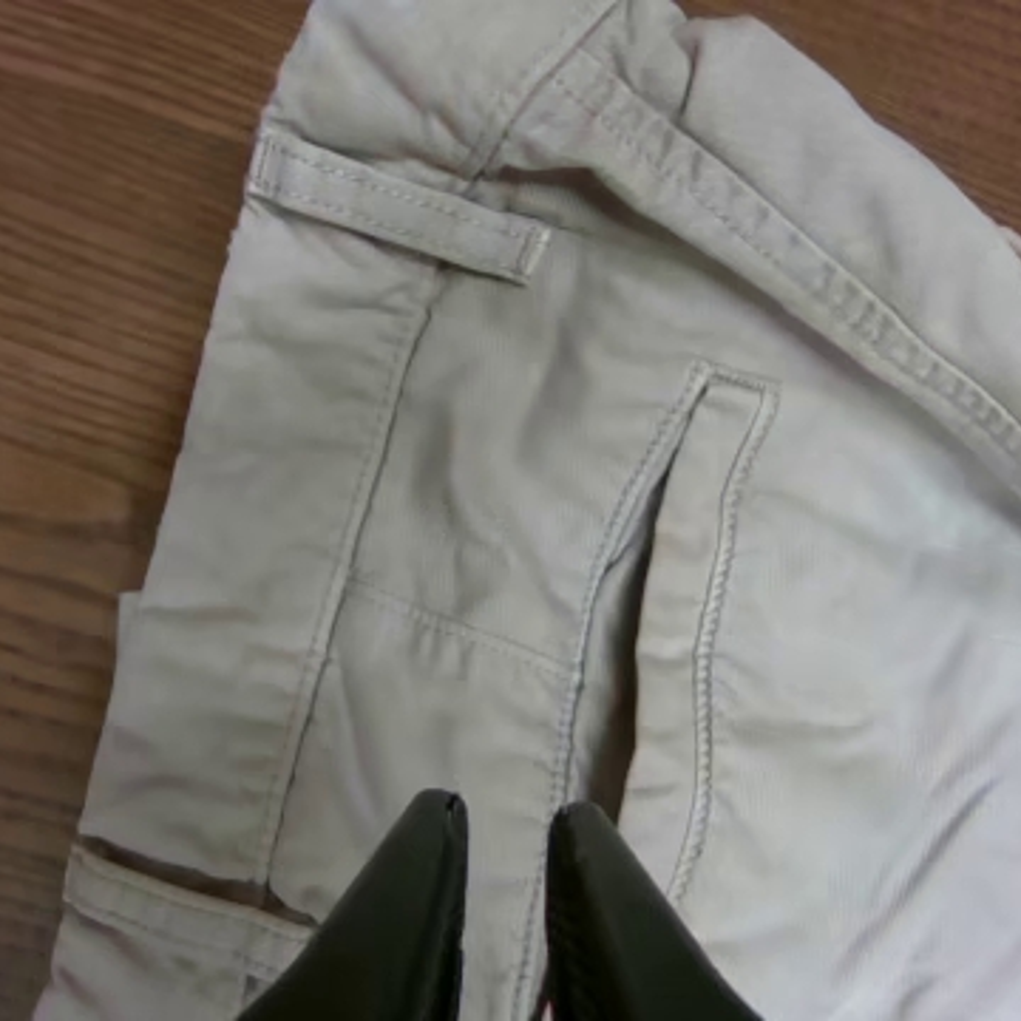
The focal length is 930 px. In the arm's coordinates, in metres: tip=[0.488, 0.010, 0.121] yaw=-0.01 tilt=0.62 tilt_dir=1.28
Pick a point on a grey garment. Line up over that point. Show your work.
Grey garment: at (716, 514)
Where the gripper would land: (424, 745)
Gap right in the picture ≈ 0.058 m
Gap up in the picture ≈ 0.046 m
Picture right, in the arm's axes = (cos(yaw), sin(yaw)) = (cos(-0.01), sin(-0.01)) = (1.000, -0.010)
Picture up, in the arm's axes = (-sin(yaw), cos(yaw)) = (0.010, 1.000)
Move = gap right × picture right + gap up × picture up = 0.058 × (1.000, -0.010) + 0.046 × (0.010, 1.000) = (0.058, 0.045) m
Target = tip + move = (0.488, 0.010) + (0.058, 0.045) = (0.546, 0.055) m
Distance to move = √(0.058² + 0.045²) = 0.073 m
Already lined up (within 0.02 m)? 0.073 ≥ 0.02, so no
